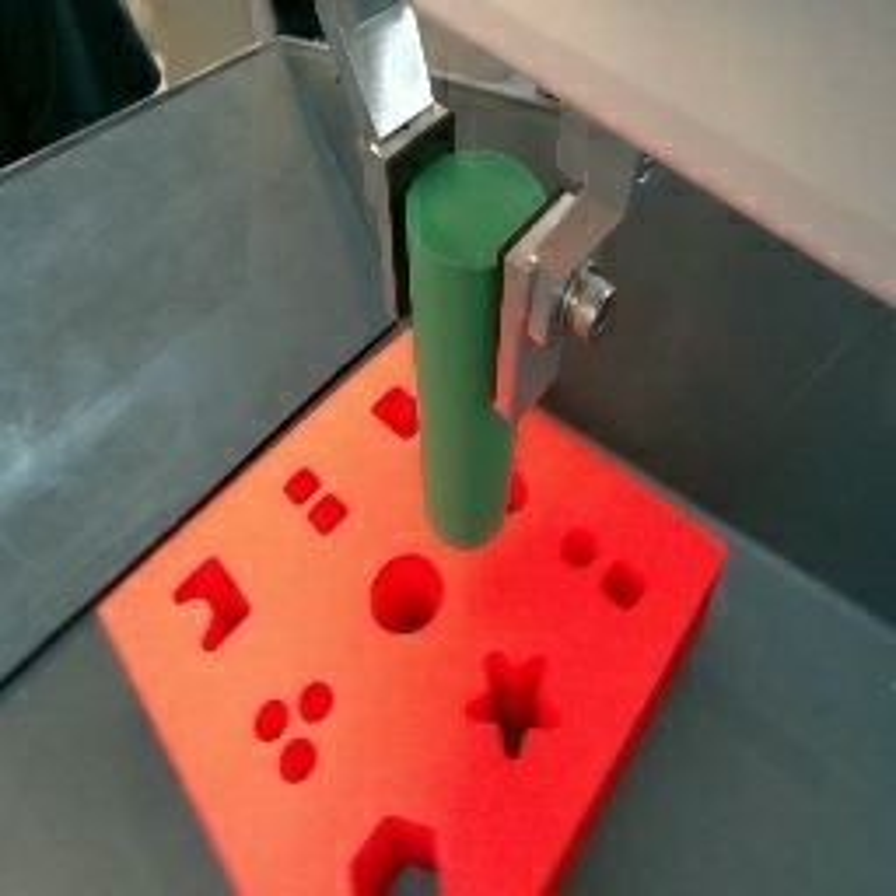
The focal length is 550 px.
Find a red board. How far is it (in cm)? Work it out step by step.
Position in the image: (344, 698)
Opposite edges: (183, 531), (611, 784)
Apparent span = sqrt((611 - 183)^2 + (784 - 531)^2) = 497 px
Actual span ≈ 23.4 cm
Distance = focal length * actual span / apparent span = 550 * 23.4 / 497 = 25.9 cm
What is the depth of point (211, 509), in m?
0.31
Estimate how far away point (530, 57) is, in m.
0.08
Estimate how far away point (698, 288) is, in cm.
29.7
